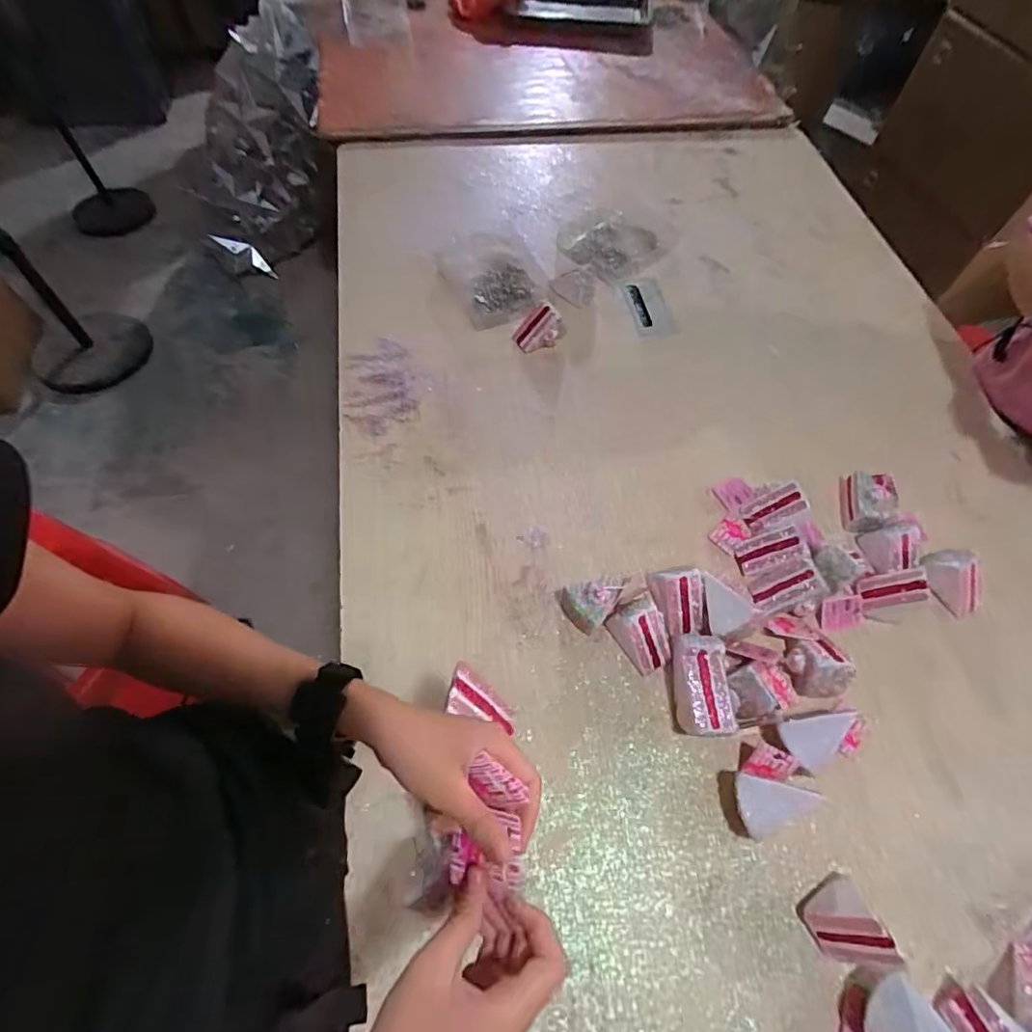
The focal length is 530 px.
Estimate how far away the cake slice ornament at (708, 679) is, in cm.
64.5
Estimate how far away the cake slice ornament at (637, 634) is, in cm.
66.9
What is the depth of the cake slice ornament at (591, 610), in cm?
68.6
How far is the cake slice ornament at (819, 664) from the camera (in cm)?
66.1
